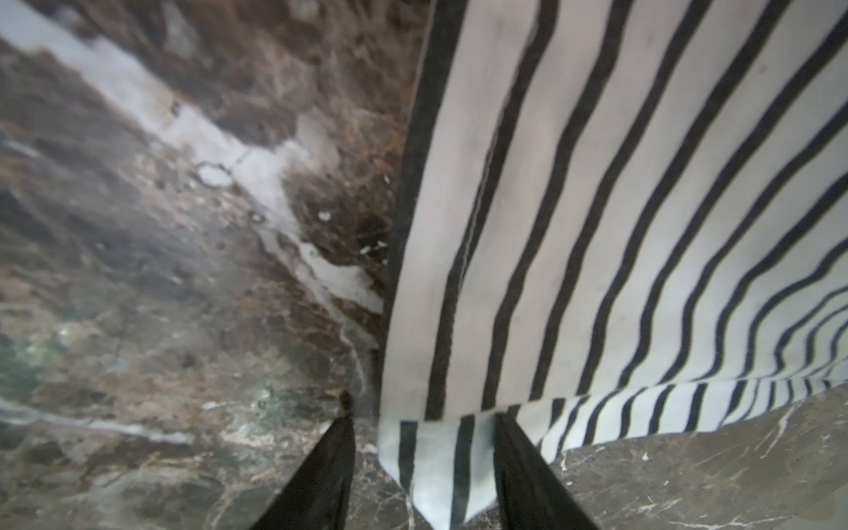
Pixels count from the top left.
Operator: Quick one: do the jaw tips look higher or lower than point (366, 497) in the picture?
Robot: Higher.
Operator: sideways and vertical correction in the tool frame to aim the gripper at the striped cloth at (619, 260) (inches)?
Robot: 2.3 inches to the right; 1.9 inches up.
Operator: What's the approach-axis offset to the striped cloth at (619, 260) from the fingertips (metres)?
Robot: 0.018 metres.
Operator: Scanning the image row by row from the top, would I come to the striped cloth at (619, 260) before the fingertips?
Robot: Yes.
